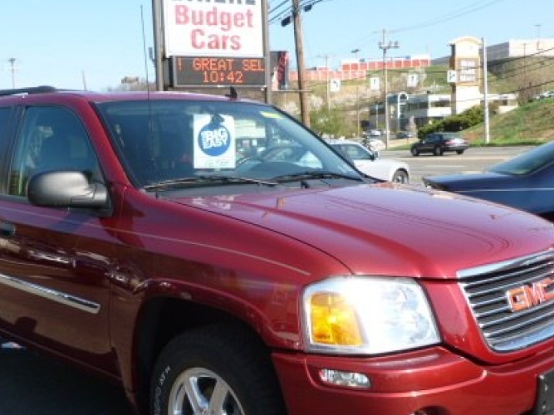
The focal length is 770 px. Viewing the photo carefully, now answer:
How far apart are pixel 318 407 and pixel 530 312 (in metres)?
1.00

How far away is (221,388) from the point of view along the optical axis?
304 centimetres

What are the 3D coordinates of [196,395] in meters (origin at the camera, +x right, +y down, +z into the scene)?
(-0.33, 0.78, 3.17)

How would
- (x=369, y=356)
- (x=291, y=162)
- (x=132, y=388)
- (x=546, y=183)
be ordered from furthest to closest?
(x=546, y=183) > (x=291, y=162) > (x=132, y=388) > (x=369, y=356)

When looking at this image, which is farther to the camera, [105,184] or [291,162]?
[291,162]

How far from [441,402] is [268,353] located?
2.11 feet

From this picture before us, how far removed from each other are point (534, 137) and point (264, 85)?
41.7 metres

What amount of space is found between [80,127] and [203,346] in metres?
1.54

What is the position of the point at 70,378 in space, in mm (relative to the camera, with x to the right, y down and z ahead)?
(-1409, 1164, 5163)

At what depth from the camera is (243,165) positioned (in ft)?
13.4

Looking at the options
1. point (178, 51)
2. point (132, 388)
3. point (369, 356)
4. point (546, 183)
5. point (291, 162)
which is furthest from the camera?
point (178, 51)

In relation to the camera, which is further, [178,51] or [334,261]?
[178,51]

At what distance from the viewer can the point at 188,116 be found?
422 cm

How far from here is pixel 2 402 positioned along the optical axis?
15.4ft

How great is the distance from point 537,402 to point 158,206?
1.73 metres

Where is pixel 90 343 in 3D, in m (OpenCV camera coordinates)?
(-0.91, 0.66, 3.72)

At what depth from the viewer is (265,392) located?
2.85 metres

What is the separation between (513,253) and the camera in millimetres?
3127

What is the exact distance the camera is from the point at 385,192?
3910 millimetres

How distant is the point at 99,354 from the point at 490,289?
1.85m

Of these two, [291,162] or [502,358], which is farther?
[291,162]

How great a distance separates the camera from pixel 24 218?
161 inches

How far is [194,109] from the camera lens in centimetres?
433
